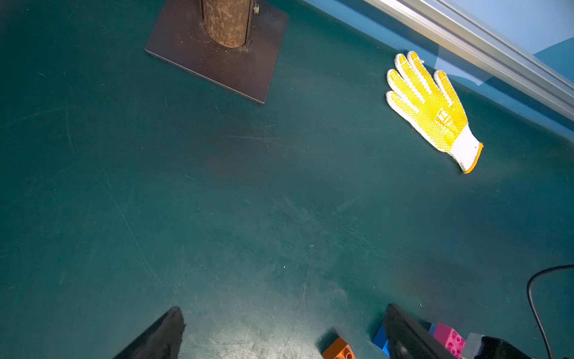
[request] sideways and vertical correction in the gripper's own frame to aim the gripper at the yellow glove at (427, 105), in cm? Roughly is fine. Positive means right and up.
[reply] [25, 5]
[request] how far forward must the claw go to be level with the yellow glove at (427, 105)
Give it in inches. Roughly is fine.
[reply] 12
